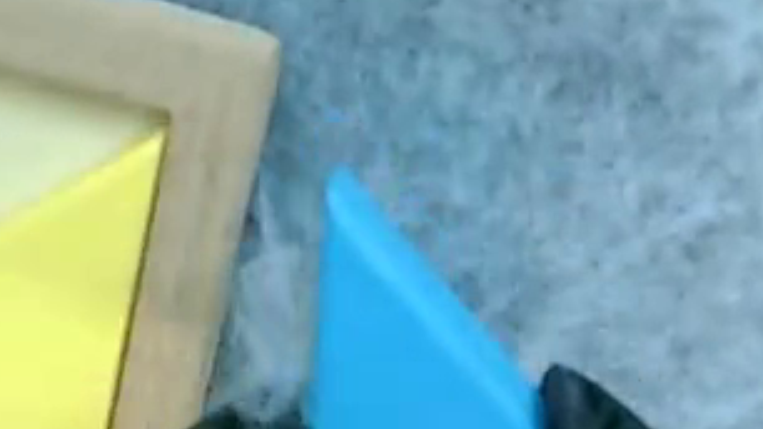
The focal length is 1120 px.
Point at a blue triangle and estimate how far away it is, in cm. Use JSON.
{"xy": [425, 412], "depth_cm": 11.9}
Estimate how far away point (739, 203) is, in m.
0.137
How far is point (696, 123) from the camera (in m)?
0.135
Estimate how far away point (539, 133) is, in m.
0.136
